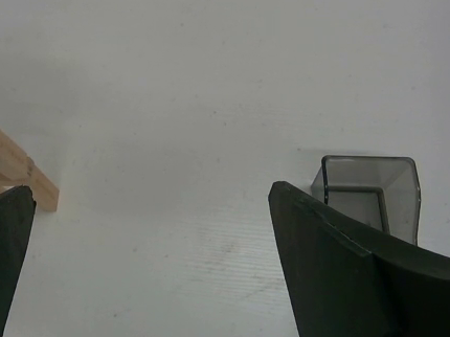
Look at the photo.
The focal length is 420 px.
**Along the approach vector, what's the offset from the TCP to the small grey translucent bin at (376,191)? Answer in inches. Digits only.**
5.7

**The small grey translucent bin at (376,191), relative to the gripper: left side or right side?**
right

